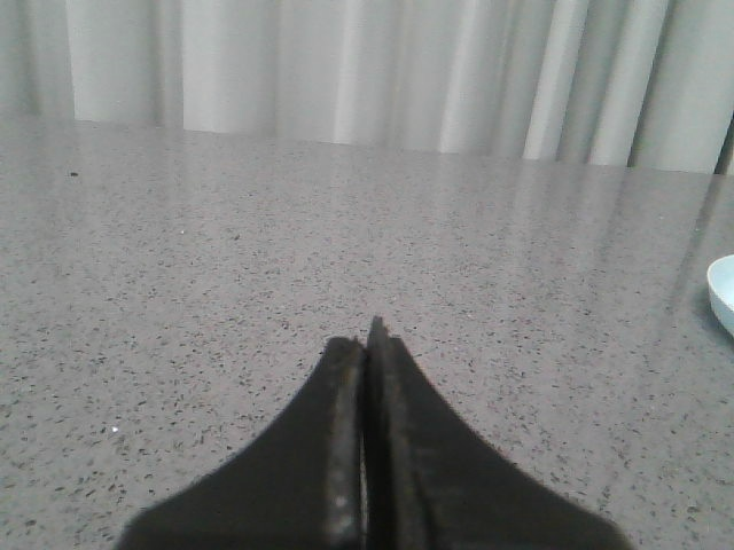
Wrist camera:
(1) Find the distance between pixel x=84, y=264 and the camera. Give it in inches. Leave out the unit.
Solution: 13.4
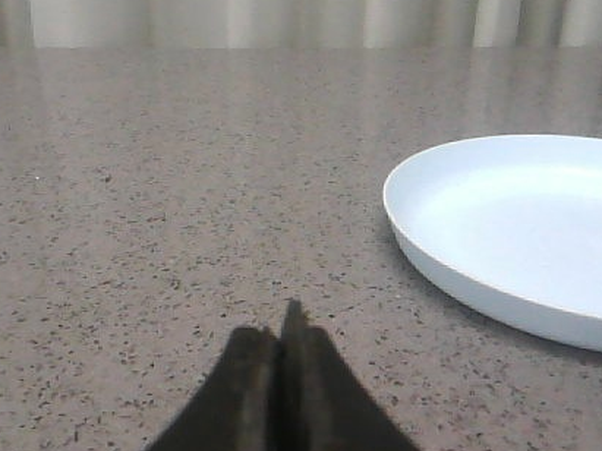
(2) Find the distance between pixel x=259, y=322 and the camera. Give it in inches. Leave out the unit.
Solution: 10.5
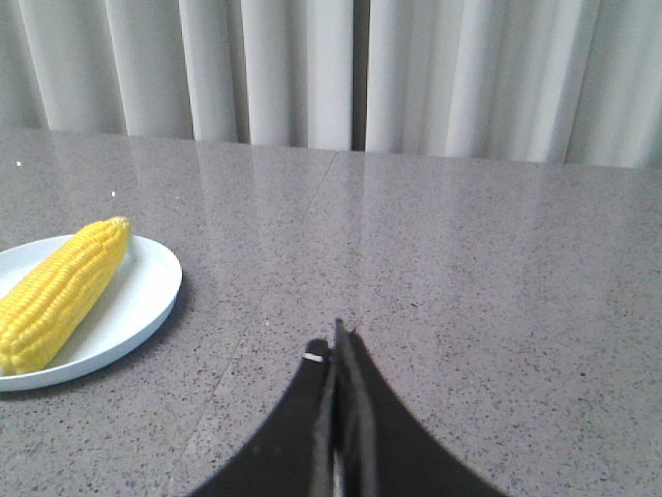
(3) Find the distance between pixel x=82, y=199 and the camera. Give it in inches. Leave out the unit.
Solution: 23.2
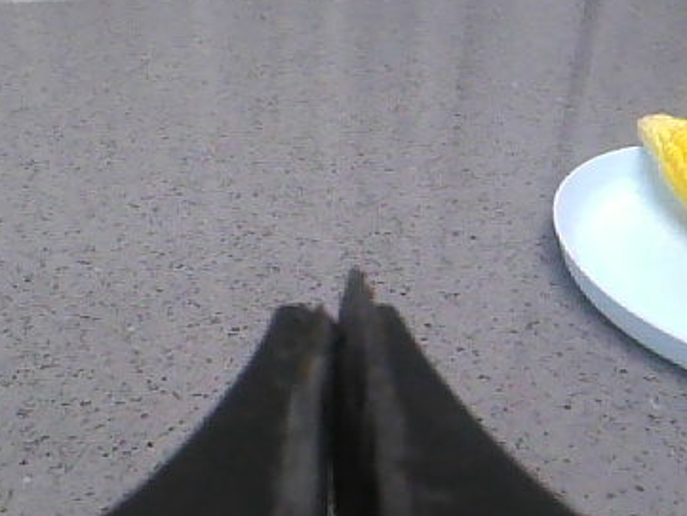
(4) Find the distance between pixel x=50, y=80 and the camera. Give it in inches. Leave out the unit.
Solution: 22.4
